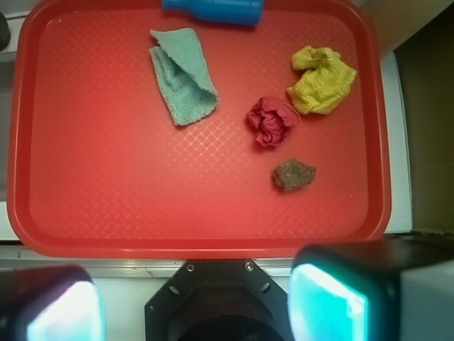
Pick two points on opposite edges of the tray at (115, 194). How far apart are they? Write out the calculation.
Real span ~ 41.2 cm
Opposite edges: (11, 126), (384, 126)
Span in the image = 384 - 11 = 373 px
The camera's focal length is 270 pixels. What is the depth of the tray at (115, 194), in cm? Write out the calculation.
Depth = focal length * real span / span in the image = 270 * 41.2 / 373 = 29.8 cm
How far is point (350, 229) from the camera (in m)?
0.291
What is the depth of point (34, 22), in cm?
29.0
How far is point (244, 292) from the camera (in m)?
0.246
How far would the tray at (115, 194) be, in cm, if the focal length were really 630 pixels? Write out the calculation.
Depth = focal length * real span / span in the image = 630 * 41.2 / 373 = 69.6 cm
